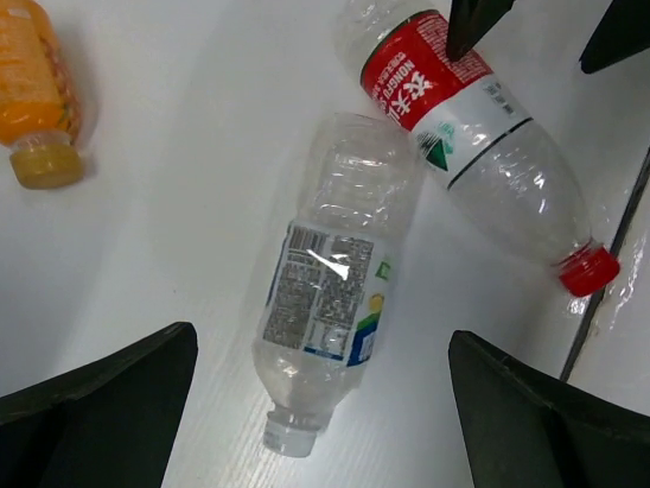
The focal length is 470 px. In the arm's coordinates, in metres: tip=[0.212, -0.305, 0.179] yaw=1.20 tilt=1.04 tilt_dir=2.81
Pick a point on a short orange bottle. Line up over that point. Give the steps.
Short orange bottle: at (16, 75)
Where the gripper would land: (338, 345)
Error right in the picture ~ -0.203 m
Error up in the picture ~ 0.164 m
Picture right, in the arm's axes = (cos(yaw), sin(yaw)) = (cos(1.20), sin(1.20)) = (0.362, 0.932)
Picture up, in the arm's axes = (-sin(yaw), cos(yaw)) = (-0.932, 0.362)
Move = error right * picture right + error up * picture up = -0.203 * (0.362, 0.932) + 0.164 * (-0.932, 0.362) = (-0.226, -0.130) m
Target = tip + move = (0.212, -0.305) + (-0.226, -0.130) = (-0.014, -0.435) m
Length of the move = sqrt((-0.226)**2 + (-0.130)**2) = 0.261 m
Lined up to begin with (within 0.02 m)? 0.261 >= 0.02, so no
